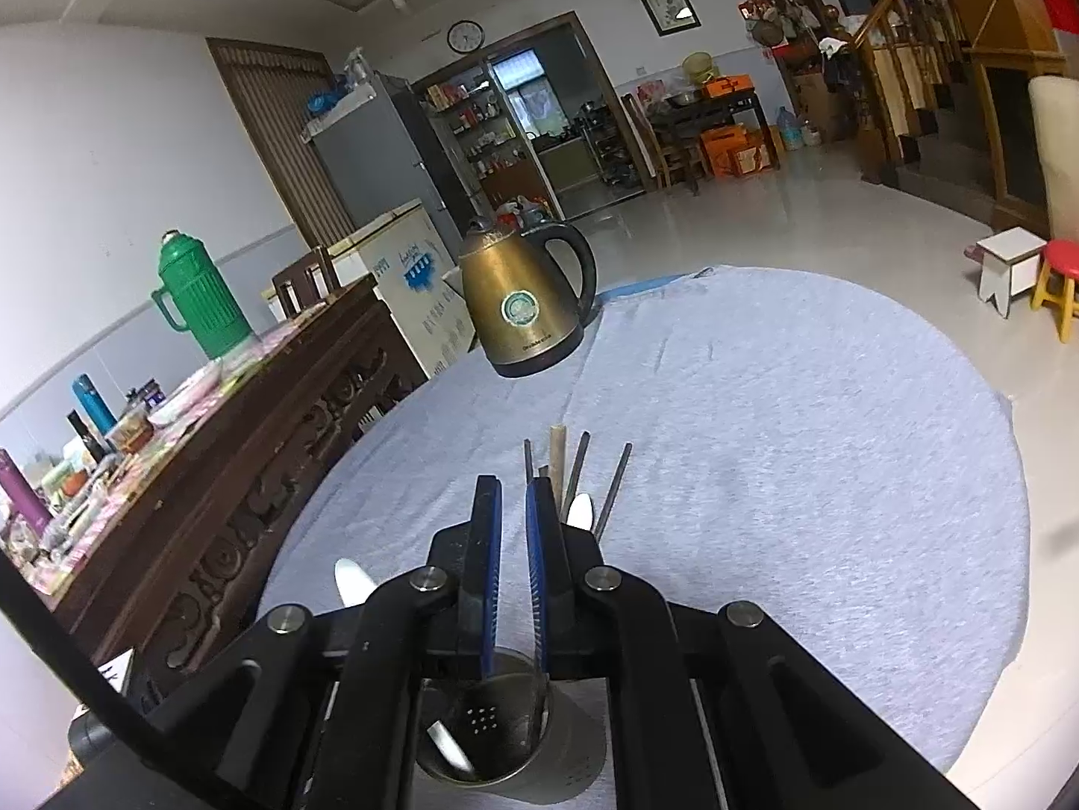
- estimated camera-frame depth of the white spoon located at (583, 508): 387 millimeters
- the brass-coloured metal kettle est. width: 204 millimeters
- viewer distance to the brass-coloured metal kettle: 638 millimeters
